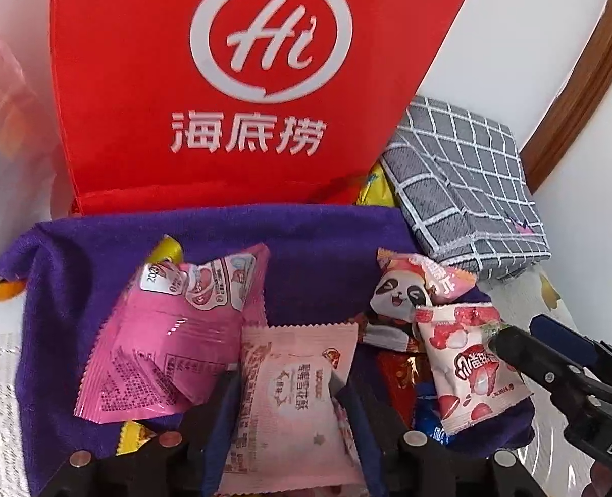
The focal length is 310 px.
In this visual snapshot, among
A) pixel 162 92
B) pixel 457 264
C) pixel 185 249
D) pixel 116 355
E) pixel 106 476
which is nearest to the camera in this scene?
pixel 106 476

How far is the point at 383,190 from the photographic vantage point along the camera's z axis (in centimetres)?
27.4

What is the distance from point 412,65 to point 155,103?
0.157 meters

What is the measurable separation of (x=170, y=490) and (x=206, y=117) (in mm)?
172

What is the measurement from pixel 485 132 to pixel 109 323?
1.601 feet

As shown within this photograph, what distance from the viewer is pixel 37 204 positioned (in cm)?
14.9

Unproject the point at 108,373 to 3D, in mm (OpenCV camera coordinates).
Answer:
(-89, 53, 110)

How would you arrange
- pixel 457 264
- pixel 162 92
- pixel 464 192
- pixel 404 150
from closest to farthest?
pixel 162 92
pixel 457 264
pixel 404 150
pixel 464 192

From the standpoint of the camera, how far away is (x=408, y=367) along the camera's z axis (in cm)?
18.1

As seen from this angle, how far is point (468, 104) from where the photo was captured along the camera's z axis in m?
0.376

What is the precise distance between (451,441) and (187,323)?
0.183 metres

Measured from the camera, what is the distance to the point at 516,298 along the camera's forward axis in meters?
0.318

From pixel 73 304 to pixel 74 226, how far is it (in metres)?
0.050

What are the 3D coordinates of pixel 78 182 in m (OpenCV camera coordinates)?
(-0.139, -0.048, 0.152)

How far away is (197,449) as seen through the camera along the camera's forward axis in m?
0.061

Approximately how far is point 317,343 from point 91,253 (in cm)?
15.7

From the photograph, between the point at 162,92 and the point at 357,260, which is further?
the point at 357,260

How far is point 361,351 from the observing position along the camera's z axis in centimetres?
19.8

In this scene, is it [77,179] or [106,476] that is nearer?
[106,476]

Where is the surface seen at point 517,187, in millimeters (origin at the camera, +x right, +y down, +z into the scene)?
(333, -111, 403)

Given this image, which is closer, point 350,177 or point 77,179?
point 77,179

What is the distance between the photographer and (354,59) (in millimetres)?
157

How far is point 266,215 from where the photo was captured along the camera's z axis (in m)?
0.217
